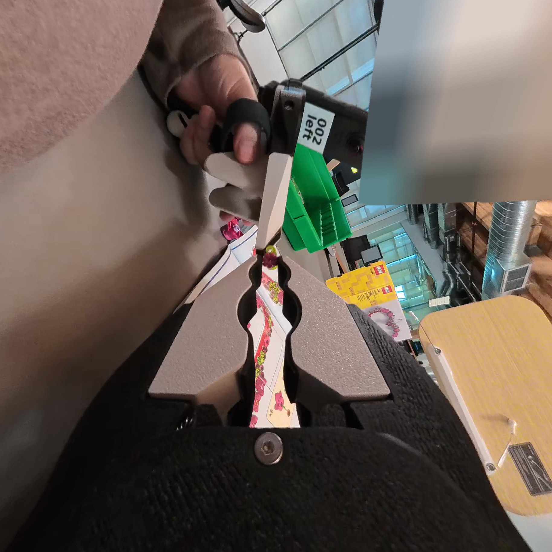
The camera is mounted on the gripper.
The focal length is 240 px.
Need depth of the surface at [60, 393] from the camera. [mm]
84

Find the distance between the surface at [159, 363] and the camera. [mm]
71

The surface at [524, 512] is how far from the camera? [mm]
397

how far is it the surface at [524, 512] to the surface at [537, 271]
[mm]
5319

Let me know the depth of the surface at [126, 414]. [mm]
59

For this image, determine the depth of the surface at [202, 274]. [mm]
181

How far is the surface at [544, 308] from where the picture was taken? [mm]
4468

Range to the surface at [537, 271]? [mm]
4060

